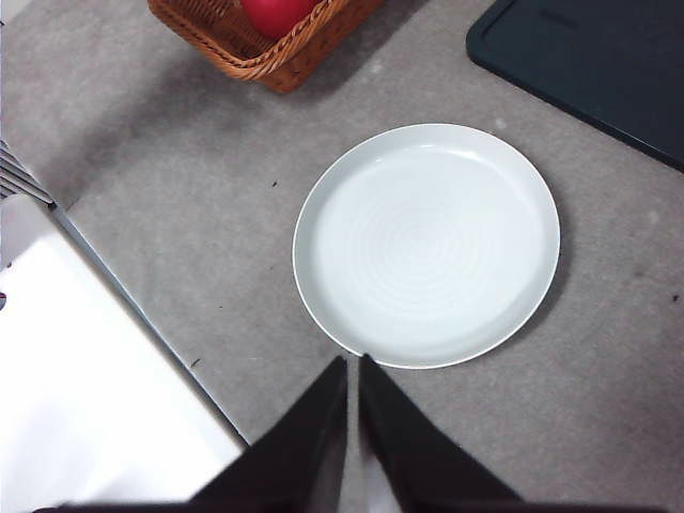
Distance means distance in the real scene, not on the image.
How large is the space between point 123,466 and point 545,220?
347 millimetres

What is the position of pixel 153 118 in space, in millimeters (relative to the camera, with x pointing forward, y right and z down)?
(484, -197, -137)

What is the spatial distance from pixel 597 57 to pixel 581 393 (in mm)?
249

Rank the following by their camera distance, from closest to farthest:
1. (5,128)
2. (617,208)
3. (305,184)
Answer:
1. (617,208)
2. (305,184)
3. (5,128)

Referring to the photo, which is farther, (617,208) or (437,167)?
(437,167)

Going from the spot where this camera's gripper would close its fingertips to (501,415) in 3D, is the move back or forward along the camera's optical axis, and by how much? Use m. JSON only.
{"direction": "forward", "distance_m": 0.174}

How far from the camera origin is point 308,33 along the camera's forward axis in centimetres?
38.1

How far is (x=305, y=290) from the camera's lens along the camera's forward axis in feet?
1.145

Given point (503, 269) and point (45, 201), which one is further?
point (45, 201)

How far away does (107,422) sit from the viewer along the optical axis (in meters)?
0.372

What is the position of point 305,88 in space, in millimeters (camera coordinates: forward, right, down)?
(443, -42, -153)

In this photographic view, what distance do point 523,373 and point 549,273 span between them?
0.214 feet

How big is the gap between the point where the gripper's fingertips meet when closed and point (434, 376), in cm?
20.7

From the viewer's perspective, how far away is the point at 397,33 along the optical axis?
43.6 centimetres

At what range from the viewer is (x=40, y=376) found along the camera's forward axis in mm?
405

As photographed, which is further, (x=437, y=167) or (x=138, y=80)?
(x=138, y=80)

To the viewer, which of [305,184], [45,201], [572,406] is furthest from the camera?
[45,201]

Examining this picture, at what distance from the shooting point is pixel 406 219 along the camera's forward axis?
1.183 feet

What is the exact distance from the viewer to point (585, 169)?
0.340m

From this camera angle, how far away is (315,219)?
14.70 inches

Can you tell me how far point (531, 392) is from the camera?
29.8 centimetres

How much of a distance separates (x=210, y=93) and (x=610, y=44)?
35.2 cm

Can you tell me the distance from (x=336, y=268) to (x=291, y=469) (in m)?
0.288

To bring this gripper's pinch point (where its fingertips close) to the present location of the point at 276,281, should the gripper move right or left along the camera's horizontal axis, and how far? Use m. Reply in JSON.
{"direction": "left", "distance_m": 0.059}

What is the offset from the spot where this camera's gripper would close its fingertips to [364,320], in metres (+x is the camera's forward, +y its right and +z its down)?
(0.217, 0.009, 0.016)

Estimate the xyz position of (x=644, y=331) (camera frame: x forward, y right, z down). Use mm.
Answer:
(293, 178, 46)

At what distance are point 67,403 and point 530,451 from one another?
0.348 meters
